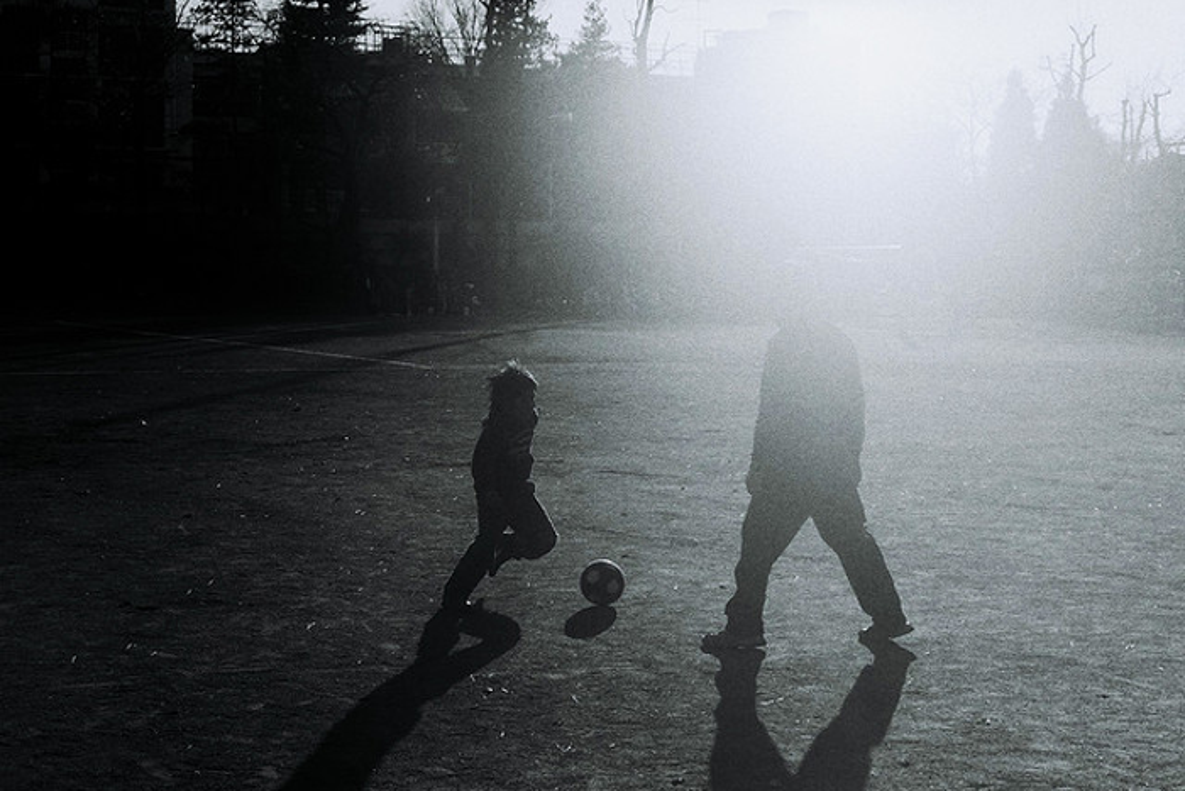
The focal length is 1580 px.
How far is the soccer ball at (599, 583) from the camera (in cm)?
815.6
